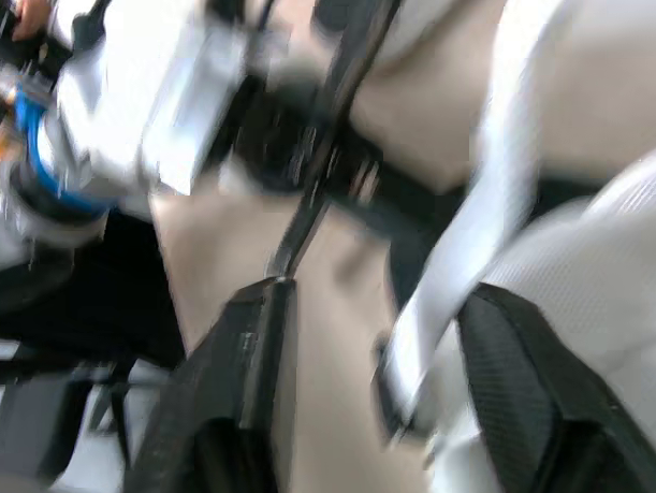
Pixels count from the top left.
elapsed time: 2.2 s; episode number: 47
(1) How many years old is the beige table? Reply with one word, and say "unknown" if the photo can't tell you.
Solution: Unknown
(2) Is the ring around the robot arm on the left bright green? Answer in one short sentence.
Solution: No, the ring around the arm is blue.
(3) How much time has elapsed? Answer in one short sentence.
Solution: The elapsed time is 2.2 s.
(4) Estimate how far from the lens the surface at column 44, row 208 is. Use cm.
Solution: 25.2 cm
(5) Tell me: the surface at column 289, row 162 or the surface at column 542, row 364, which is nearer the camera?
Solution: the surface at column 542, row 364
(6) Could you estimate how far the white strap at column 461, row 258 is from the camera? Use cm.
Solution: 9.5 cm
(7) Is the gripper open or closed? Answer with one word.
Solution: Open
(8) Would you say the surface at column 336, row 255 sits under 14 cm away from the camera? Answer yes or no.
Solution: no
